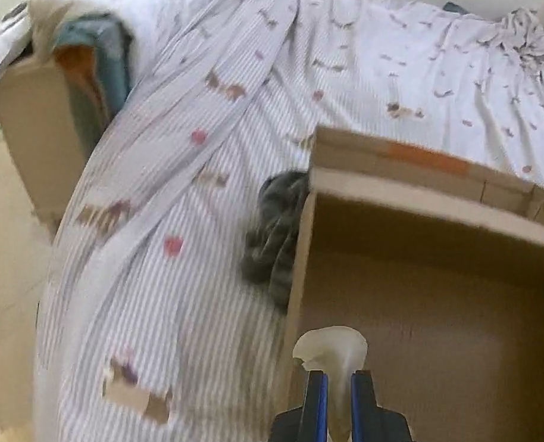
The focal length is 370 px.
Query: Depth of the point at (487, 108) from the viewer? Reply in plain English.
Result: The depth is 71 centimeters.
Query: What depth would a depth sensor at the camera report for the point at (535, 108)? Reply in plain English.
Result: Close to 77 centimeters.
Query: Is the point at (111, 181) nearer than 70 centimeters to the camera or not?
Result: Yes
